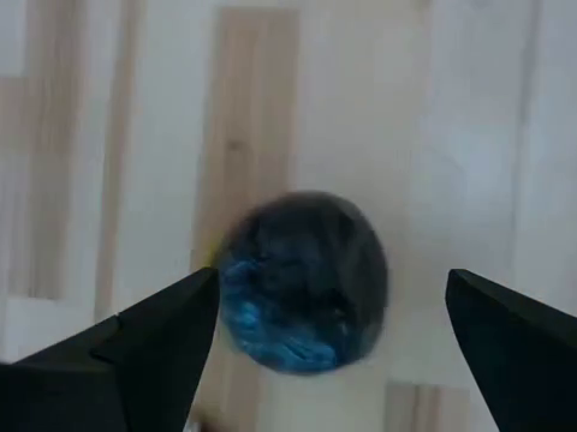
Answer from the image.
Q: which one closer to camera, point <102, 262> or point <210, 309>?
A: Closer: point <210, 309>
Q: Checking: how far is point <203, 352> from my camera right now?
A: It's 3.7 inches away.
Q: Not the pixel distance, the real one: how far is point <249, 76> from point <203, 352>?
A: It's about 4.7 inches.
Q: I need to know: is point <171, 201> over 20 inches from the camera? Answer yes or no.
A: No
